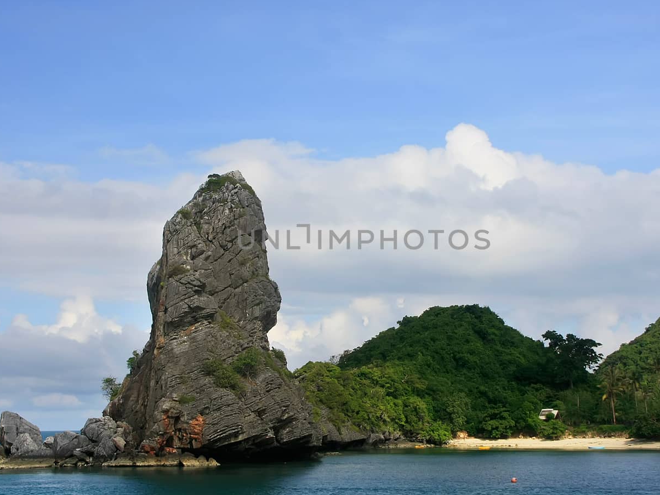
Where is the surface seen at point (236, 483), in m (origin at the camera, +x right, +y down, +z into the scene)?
(-7.41, 18.81, 58.40)

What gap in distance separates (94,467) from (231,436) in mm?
14563

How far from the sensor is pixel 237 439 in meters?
70.2

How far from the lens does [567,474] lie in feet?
217

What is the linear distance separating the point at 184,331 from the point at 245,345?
6.60m

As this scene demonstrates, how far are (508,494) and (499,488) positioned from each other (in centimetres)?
368

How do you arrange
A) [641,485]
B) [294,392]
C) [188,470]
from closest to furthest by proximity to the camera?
[641,485] < [188,470] < [294,392]

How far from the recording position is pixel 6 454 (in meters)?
80.3

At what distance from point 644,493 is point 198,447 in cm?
4004

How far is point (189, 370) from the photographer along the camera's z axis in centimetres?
7115

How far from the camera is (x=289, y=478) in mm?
63344

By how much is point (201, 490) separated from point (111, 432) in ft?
79.4

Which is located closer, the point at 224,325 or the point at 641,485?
the point at 641,485

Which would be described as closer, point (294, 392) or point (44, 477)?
point (44, 477)

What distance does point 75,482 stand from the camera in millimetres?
60846

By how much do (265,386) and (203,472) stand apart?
11587mm

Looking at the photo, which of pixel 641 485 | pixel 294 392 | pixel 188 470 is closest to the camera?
pixel 641 485

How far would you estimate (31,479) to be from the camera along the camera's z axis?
64679 mm

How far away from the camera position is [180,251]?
80124 mm

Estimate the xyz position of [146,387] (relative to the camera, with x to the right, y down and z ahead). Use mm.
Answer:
(-19257, 14728, 77510)

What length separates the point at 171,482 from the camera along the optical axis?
193 ft

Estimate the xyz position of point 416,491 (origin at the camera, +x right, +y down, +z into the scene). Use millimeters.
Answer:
(6657, 18798, 55905)

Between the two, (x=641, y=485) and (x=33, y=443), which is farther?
(x=33, y=443)
